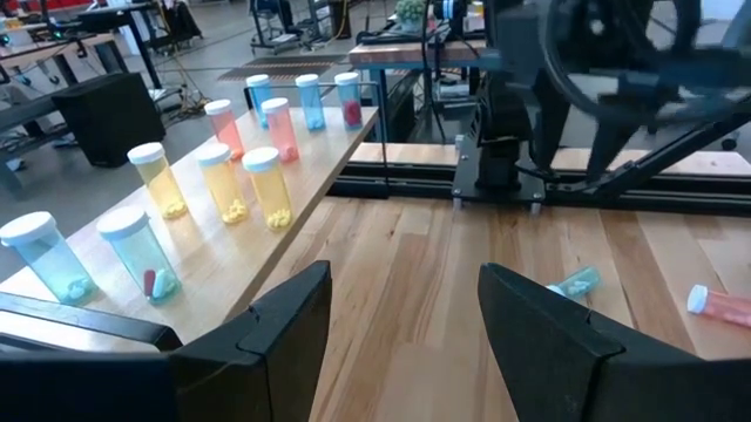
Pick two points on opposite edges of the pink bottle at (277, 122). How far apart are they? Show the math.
Real size ≈ 6.5 cm
Endpoints: (273, 98), (286, 162)
Size in the image = √((286 - 273)² + (162 - 98)²) = 65 px
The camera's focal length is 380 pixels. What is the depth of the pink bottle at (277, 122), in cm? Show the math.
Distance = focal length · real size / size in the image = 380 · 6.5 / 65 = 38.0 cm
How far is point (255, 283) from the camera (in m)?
0.25
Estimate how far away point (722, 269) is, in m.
0.40
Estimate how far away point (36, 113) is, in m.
2.82
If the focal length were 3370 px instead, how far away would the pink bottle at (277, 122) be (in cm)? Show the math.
Distance = focal length · real size / size in the image = 3370 · 6.5 / 65 = 337.0 cm
